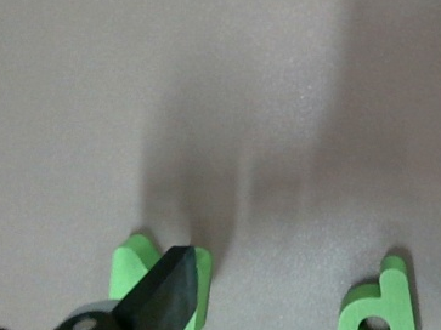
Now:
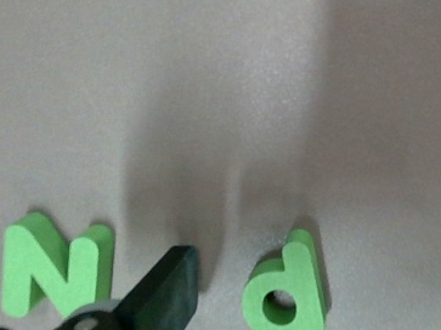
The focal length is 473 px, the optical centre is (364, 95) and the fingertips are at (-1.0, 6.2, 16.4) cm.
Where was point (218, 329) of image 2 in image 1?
out of view
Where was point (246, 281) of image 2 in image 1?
[342, 306]
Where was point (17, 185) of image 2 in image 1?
[121, 208]
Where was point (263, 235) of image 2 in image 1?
[355, 262]
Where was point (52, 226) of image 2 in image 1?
[154, 248]
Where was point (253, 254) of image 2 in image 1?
[345, 279]
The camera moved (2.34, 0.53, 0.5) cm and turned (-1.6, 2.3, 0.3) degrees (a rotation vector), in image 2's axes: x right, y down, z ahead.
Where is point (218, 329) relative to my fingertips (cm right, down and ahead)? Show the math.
In image 1: out of view, so can't triangulate
Estimated depth ≈ 15.2 cm
Right of the camera = (x - centre x) × depth / focal length = (218 - 364) × 15.2 / 473 = -4.7 cm
Down from the camera = (y - centre y) × depth / focal length = (329 - 95) × 15.2 / 473 = 7.5 cm
From the fingertips = (right, down, depth) - fingertips = (-4.7, 7.5, 15.2) - (-1.0, 6.2, 16.4) = (-3.7, 1.3, -1.2) cm
Between the fingers? maybe
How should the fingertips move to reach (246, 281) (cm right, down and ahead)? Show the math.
In image 1: (342, 306)
Lens distortion: small
Without the rotation = (342, 306) rotated by (1.6, -2.3, -0.3) degrees = (324, 291)
Parallax in x = 324 - 246 = 78 px
Pixels from centre = 324 - 364 = -40 px
Depth = (focal length × move right - pixels from centre × move ahead) / parallax = (473 × 2.34 - (-40) × 0.5) / 78 = (1106.82 - (-20)) / 78 = 1126.82 / 78 = 14.4 cm
Right of the camera = (x - centre x) × depth / focal length = (246 - 364) × 14.4 / 473 = -3.6 cm
Down from the camera = (y - centre y) × depth / focal length = (281 - 95) × 14.4 / 473 = 5.7 cm
From the fingertips = (right, down, depth) - fingertips = (-3.6, 5.7, 14.4) - (-1.0, 6.2, 16.4) = (-2.6, -0.5, -2.0) cm
Between the fingers? maybe
